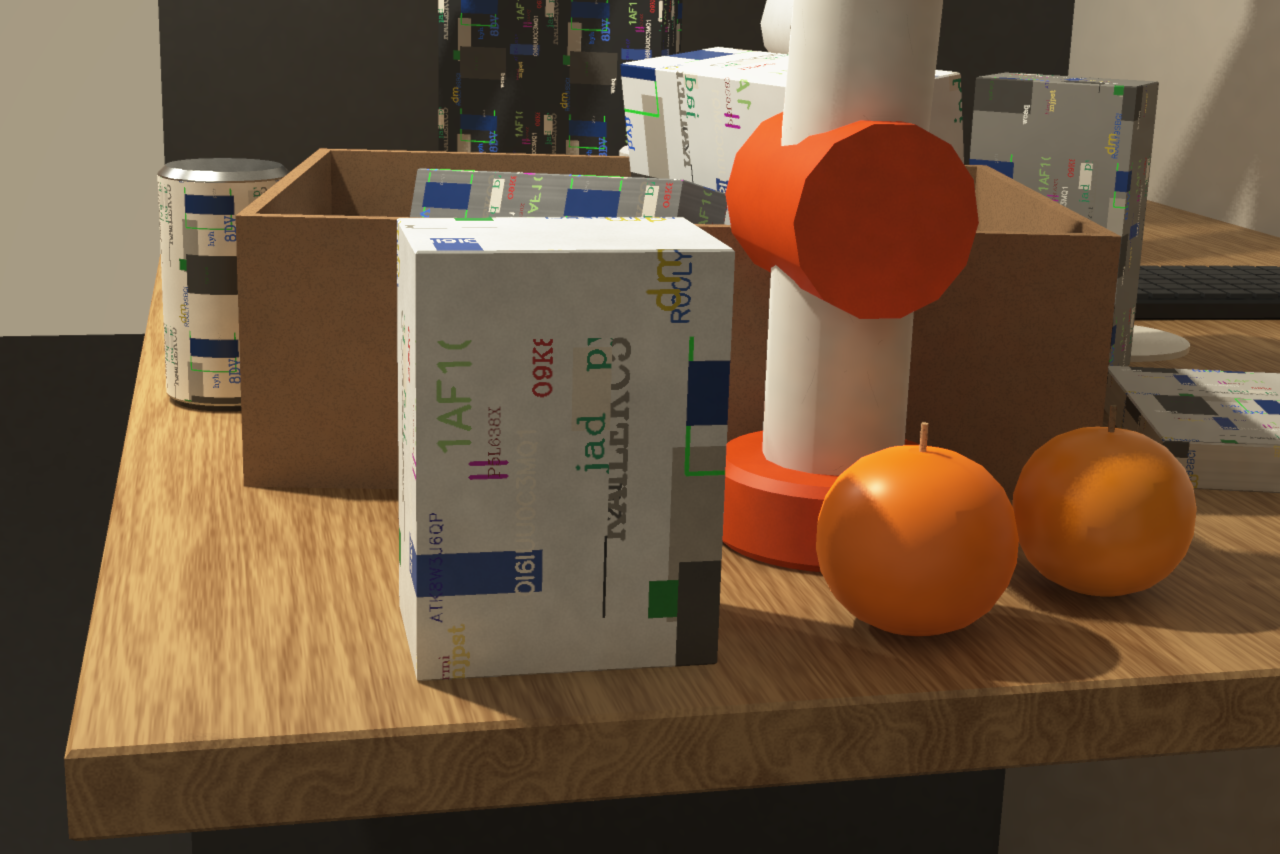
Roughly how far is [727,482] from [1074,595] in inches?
5.57

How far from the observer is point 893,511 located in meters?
0.60

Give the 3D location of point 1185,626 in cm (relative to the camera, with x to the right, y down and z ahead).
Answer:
(20.0, 7.3, 65.2)

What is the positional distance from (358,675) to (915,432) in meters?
0.31

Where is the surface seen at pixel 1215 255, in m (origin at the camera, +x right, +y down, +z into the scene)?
(0.483, -0.144, 1.491)

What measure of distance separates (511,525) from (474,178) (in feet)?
1.24

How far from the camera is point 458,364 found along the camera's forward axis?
55.7 centimetres

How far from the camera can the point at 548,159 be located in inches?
39.48

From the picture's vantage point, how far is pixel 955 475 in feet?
2.01

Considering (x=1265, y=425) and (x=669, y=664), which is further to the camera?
(x=1265, y=425)

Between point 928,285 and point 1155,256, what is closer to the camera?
point 928,285

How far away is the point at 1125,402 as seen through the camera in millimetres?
907

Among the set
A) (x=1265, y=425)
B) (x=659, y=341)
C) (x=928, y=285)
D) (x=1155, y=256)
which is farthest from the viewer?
(x=1155, y=256)

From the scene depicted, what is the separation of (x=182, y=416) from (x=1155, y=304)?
2.175 feet

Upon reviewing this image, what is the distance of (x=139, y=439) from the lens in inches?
33.55

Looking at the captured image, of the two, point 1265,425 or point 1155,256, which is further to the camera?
point 1155,256

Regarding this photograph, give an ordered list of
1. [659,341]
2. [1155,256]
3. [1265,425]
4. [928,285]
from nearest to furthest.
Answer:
[659,341]
[928,285]
[1265,425]
[1155,256]

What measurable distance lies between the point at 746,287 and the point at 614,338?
0.21 m

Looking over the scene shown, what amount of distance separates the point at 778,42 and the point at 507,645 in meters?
0.74

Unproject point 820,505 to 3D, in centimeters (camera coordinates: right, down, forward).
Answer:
(7.0, 3.0, 68.6)

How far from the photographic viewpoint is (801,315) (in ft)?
2.28

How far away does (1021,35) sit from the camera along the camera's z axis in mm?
1969

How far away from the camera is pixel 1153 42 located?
5.932 feet
